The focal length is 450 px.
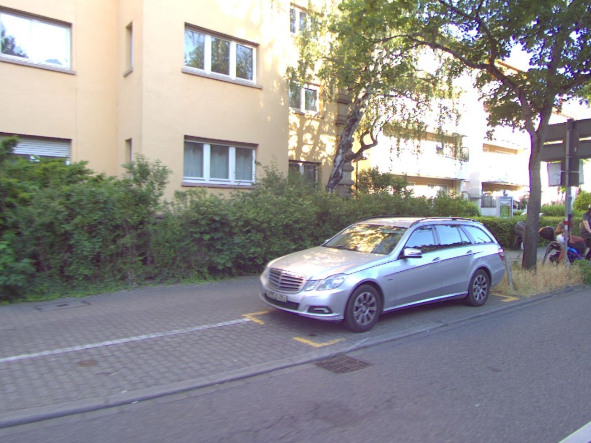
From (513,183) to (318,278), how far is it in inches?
1328

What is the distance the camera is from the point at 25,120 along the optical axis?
11.3 meters

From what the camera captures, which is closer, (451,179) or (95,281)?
(95,281)

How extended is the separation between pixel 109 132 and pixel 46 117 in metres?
1.68

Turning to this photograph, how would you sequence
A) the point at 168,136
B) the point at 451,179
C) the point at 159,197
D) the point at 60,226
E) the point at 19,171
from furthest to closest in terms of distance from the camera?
the point at 451,179, the point at 168,136, the point at 159,197, the point at 19,171, the point at 60,226

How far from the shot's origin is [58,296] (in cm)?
769

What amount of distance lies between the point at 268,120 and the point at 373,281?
8599mm

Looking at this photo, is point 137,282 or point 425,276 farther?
point 137,282

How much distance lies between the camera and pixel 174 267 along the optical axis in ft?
31.1

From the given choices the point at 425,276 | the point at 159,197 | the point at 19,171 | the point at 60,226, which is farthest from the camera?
the point at 159,197

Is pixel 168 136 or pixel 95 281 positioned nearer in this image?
pixel 95 281

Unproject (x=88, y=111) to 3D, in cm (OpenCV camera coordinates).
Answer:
(-585, -298, 1231)

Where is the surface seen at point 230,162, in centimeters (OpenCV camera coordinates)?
(-194, -171, 1337)

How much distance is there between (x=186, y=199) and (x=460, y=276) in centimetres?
603

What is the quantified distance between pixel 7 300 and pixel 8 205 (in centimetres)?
198

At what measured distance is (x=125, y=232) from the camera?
9367 mm

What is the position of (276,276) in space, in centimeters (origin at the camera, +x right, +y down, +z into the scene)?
(-29, 76, 651)

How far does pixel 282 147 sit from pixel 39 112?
7.00 m

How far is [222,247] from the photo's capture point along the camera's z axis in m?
9.85

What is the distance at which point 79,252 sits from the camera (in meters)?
8.00

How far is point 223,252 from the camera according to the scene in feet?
32.1

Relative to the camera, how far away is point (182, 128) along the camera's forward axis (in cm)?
1204

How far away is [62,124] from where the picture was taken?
11892mm
